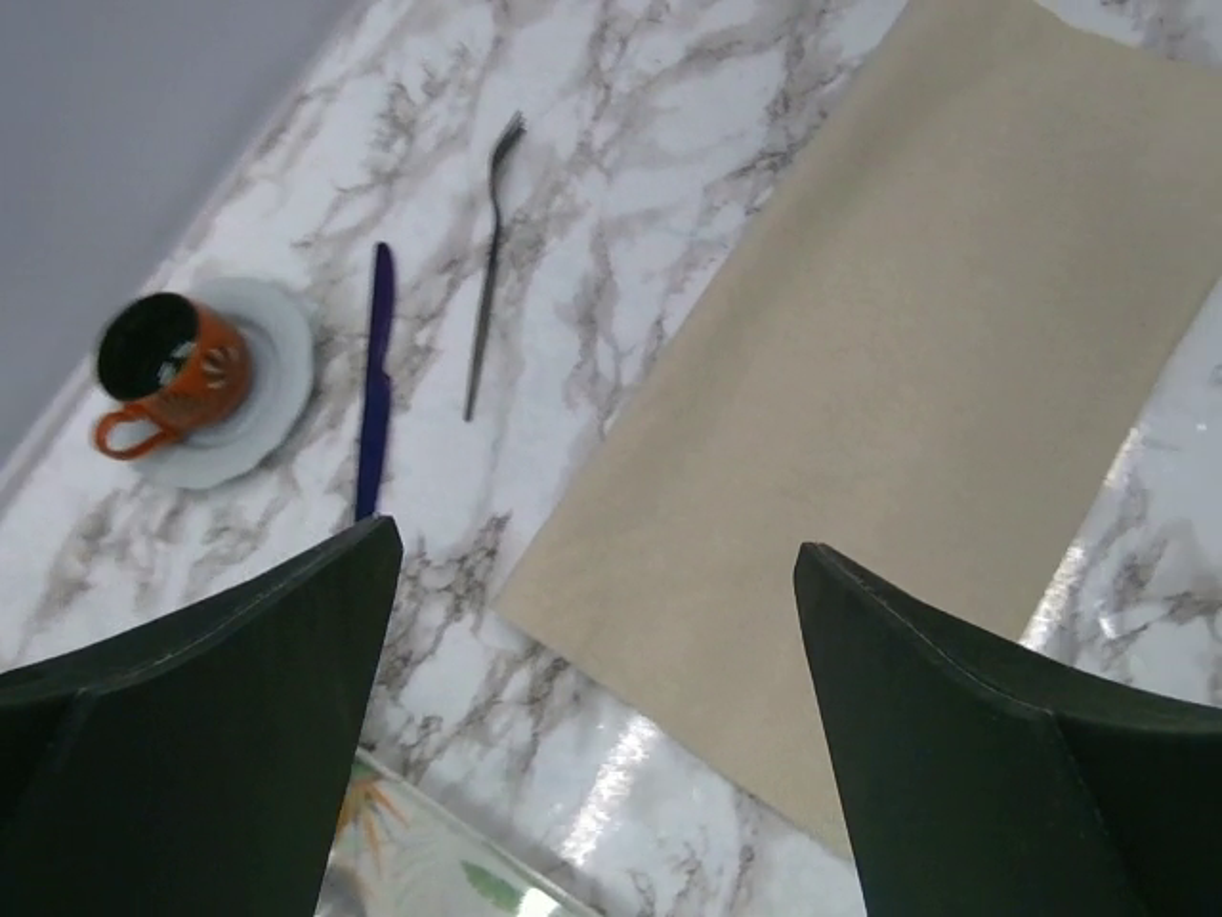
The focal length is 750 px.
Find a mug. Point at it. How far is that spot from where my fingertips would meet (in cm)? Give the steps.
Where the fingertips would meet: at (584, 562), depth ≈ 14.9 cm
Mug: at (172, 358), depth ≈ 48.1 cm
Forward = object depth - fingertip depth = 48.1 - 14.9 = 33.2 cm
Right of the fingertips ≈ -28.2 cm
Down from the fingertips ≈ -9.0 cm
Distance = √(forward² + right² + down²) = √(33.2² + (-28.2)² + (-9.0)²) = 44.5 cm
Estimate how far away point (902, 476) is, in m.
0.414
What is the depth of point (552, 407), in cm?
46.3
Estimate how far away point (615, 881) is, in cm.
38.4
